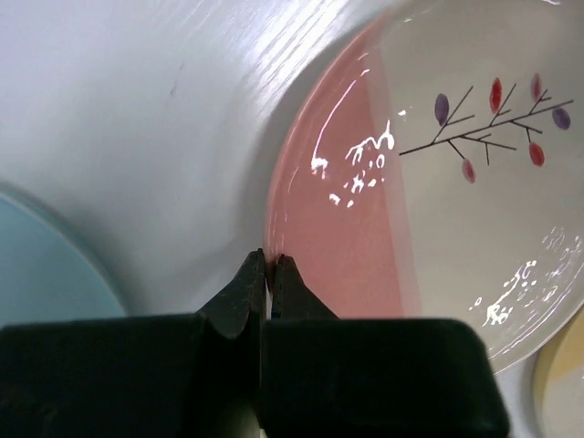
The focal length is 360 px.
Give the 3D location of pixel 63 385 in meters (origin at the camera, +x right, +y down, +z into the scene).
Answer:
(-0.020, 0.015, 0.031)

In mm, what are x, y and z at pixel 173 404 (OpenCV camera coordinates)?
(-11, 17, 32)

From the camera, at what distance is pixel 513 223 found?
186 millimetres

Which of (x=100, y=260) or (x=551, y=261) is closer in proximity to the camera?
(x=100, y=260)

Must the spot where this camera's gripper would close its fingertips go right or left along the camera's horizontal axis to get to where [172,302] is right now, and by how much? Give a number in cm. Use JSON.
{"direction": "left", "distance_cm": 5.3}

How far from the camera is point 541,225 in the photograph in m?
0.190

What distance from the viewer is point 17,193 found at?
0.145 metres

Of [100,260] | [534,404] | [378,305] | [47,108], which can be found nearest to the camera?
[47,108]

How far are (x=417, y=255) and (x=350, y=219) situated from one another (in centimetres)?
4.3

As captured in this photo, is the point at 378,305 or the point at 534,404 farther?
the point at 534,404

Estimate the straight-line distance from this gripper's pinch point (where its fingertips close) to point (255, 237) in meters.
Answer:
0.026

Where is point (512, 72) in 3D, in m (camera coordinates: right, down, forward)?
(0.097, -0.066, 0.159)

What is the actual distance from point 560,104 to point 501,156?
36 mm

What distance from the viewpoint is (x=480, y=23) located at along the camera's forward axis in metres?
0.149

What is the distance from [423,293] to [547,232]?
7.7cm

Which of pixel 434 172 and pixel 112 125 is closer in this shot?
pixel 112 125

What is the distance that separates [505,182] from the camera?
0.177m

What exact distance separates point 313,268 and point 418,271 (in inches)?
2.24

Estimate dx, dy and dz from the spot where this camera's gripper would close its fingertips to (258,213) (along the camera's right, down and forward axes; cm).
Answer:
(-1.0, -2.1, 1.7)

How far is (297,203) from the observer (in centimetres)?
15.6

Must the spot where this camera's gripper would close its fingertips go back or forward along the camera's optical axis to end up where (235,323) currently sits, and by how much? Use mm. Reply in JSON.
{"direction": "back", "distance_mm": 71}

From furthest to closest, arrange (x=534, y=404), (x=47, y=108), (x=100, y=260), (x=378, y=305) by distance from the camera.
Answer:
(x=534, y=404)
(x=378, y=305)
(x=100, y=260)
(x=47, y=108)

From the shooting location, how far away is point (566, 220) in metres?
0.192

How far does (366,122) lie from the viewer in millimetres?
153

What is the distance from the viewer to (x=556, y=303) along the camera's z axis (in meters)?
0.210

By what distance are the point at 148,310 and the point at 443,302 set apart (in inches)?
5.99

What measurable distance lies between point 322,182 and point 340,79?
4.3 centimetres
